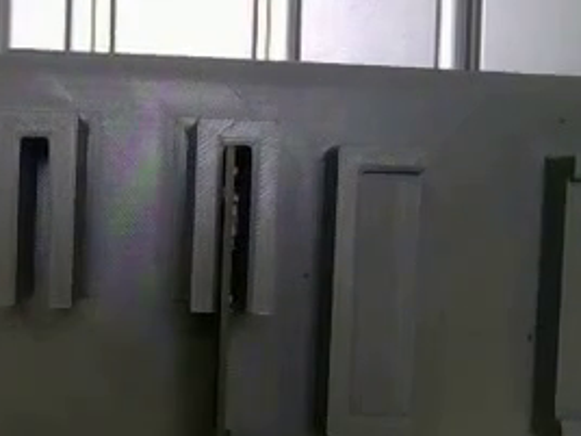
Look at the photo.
From where the picture was taken, the tray near (111, 413) is about 16.8 cm away.
The straight-line distance between the point at (363, 235) and the tray near (111, 413) is 6.2 cm.
Comparing the point at (499, 98) and the slotted grey block near (230, 220), the smaller distance from the camera belongs to the slotted grey block near (230, 220).
From the viewpoint of this photo, the point at (363, 235) is 17.2 cm away.
The image puts the point at (200, 365) at a depth of 17.2 cm.
A straight line from the slotted grey block near (230, 220) to the point at (499, 98) would be 6.8 cm long.
The z-distance from the camera to the point at (66, 22) is 17.7 cm.
